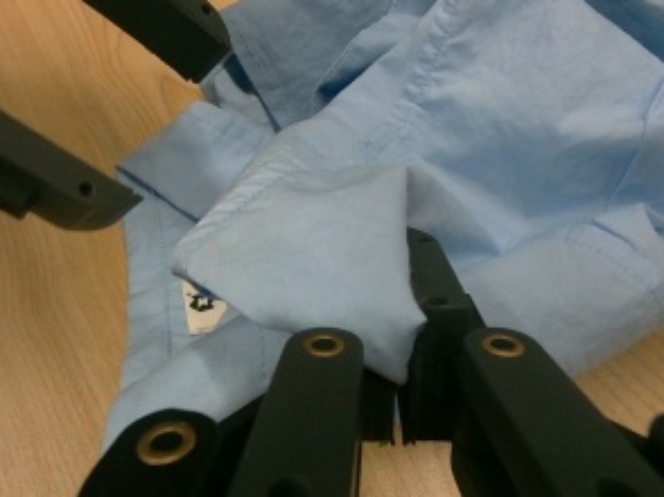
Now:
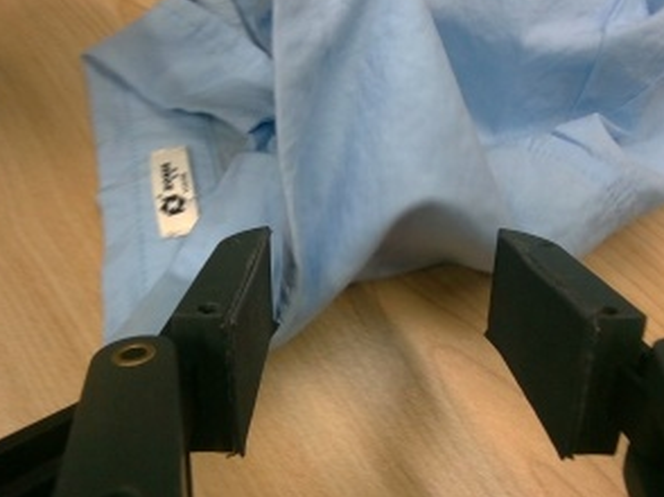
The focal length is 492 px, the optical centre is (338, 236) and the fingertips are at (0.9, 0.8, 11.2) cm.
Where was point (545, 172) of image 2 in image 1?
[582, 265]
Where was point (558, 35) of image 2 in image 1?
[596, 122]
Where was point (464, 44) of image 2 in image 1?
[494, 129]
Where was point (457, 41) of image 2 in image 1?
[487, 126]
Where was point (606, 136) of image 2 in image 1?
[649, 228]
